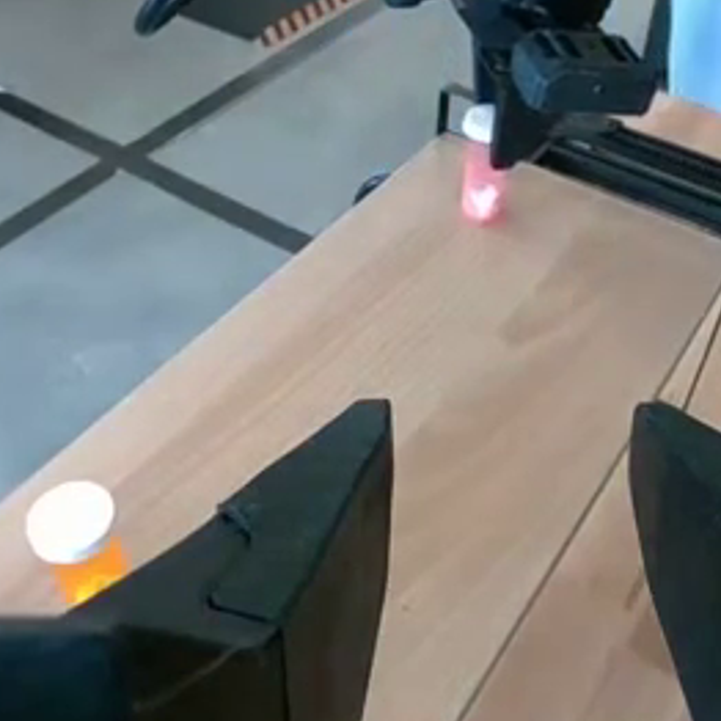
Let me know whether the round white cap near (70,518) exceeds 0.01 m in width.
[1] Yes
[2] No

[1]

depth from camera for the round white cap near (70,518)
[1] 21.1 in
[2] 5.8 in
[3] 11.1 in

[3]

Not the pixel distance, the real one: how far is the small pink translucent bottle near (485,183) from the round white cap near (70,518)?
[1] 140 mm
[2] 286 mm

[2]

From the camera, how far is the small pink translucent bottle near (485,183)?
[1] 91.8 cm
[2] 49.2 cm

[2]

